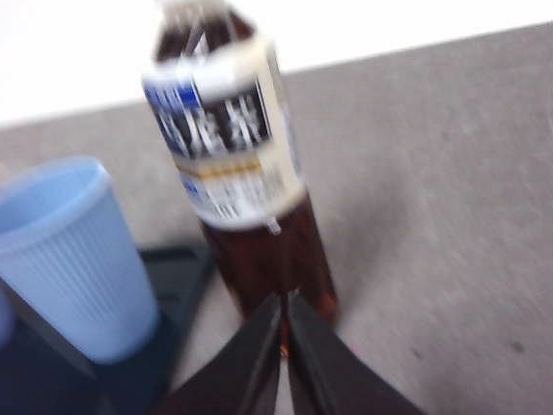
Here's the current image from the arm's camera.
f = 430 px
[request] Can you tell if pixel [372, 356] is closer to the camera than pixel [192, 336]?
A: No
B: Yes
[reply] B: Yes
[request] which is deeper pixel [275, 157] or pixel [96, 373]
A: pixel [96, 373]
B: pixel [275, 157]
[reply] A: pixel [96, 373]
[request] i need the depth for pixel [15, 115]
A: 0.795 m
B: 0.413 m
[reply] A: 0.795 m
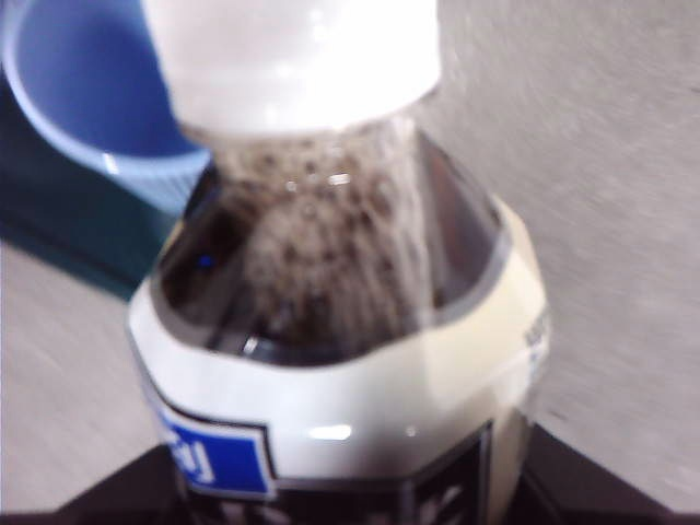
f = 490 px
[request] Can you tell if pixel [271, 388] is closer to the camera than pixel [107, 488]?
A: No
B: Yes
[reply] B: Yes
[request] which is deeper pixel [221, 159] or pixel [9, 219]
A: pixel [221, 159]
B: pixel [9, 219]
[reply] B: pixel [9, 219]
[request] i need the depth for pixel [117, 55]
A: 0.117 m
B: 0.189 m
[reply] B: 0.189 m
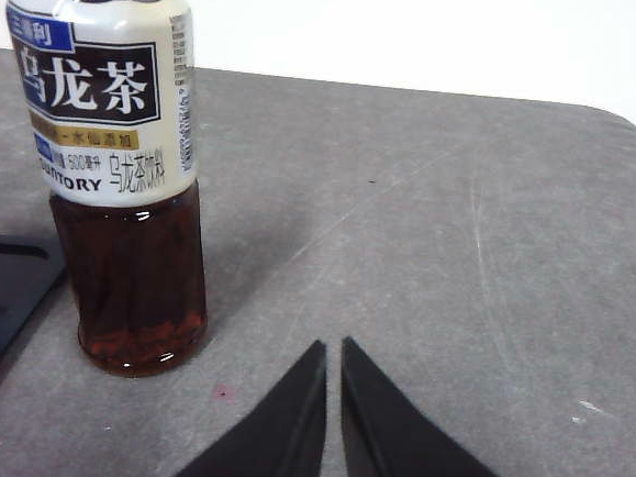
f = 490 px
[request] Can you tell if pixel [438, 394] is closer to the camera than pixel [81, 434]?
A: Yes
B: No
[reply] B: No
[request] which is deeper pixel [380, 246] or pixel [303, 366]
A: pixel [303, 366]
B: pixel [380, 246]
[reply] B: pixel [380, 246]
[request] i need the depth for pixel [449, 78]
A: 0.678 m
B: 1.057 m
C: 1.648 m
[reply] A: 0.678 m
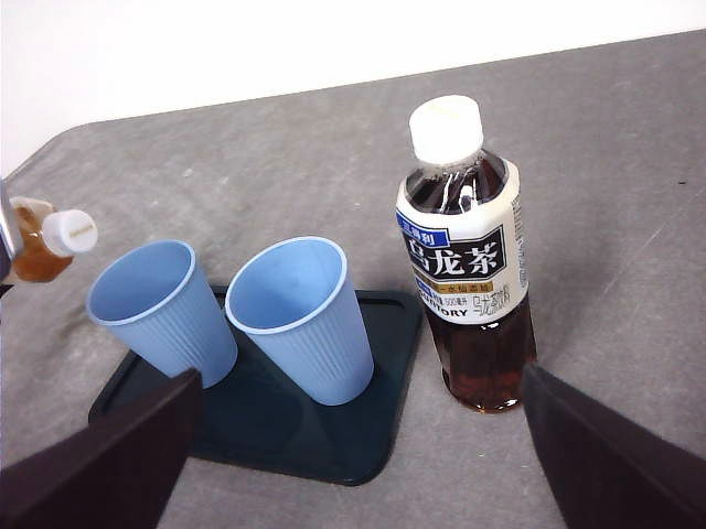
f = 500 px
[request] Can you tell if pixel [578, 420] is closer to the camera than pixel [565, 46]?
A: No
B: Yes
[reply] B: Yes
[request] which is deeper pixel [392, 356] or pixel [683, 501]
A: pixel [683, 501]
B: pixel [392, 356]
[reply] B: pixel [392, 356]
[request] i need the depth for pixel [455, 501]
A: 0.124 m
B: 0.300 m
C: 0.193 m
[reply] B: 0.300 m
